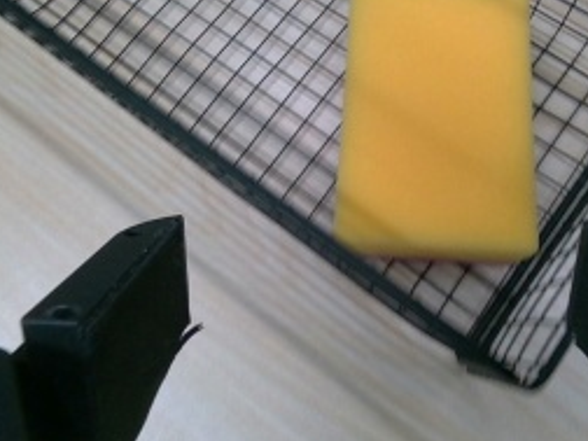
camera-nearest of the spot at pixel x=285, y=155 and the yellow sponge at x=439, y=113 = yellow sponge at x=439, y=113
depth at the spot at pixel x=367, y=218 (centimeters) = 16.7
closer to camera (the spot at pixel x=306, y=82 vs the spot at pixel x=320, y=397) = spot at pixel x=320, y=397
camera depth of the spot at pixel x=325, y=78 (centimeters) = 22.4
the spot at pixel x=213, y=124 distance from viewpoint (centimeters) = 22.6
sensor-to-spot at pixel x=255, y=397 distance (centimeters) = 19.8
